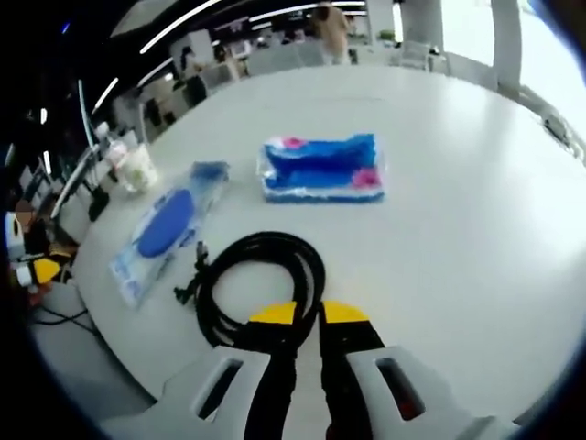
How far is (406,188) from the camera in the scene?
7.14 inches

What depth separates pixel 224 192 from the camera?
0.752 ft

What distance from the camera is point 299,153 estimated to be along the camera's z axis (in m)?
0.208

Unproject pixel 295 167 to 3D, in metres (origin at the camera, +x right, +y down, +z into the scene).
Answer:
(-0.007, -0.053, 0.210)

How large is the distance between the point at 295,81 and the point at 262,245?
0.636 meters

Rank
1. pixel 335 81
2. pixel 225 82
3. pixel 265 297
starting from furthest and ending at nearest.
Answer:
pixel 225 82 → pixel 335 81 → pixel 265 297

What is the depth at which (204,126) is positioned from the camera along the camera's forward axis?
432mm

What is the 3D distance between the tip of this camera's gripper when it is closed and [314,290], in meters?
0.005

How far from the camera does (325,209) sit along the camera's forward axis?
7.23 inches

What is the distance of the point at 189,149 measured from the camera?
35.0 cm

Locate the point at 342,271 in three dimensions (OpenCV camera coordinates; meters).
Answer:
(0.032, 0.043, 0.142)

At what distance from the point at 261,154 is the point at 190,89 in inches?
138.86

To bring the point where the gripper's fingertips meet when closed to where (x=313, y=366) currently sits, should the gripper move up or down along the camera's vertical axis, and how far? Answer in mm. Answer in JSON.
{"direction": "down", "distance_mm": 45}

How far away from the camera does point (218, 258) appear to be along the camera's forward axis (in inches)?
6.33

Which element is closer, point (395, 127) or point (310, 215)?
point (310, 215)

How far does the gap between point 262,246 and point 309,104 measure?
33.7cm

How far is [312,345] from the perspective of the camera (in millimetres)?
111

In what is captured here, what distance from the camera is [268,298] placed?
0.453 feet

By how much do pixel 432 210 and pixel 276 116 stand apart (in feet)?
1.070

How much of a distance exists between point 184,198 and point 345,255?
0.212 metres

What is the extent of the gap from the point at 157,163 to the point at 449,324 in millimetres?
564

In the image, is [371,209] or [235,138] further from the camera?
[235,138]

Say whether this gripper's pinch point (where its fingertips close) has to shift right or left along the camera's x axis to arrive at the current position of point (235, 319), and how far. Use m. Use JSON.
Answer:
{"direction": "left", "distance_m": 0.063}

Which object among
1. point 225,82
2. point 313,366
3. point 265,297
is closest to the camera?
point 313,366

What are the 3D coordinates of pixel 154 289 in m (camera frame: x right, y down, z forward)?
(-0.161, 0.081, 0.156)

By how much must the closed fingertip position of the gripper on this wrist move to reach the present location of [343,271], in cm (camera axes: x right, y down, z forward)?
(2.1, -1.2, 1.4)
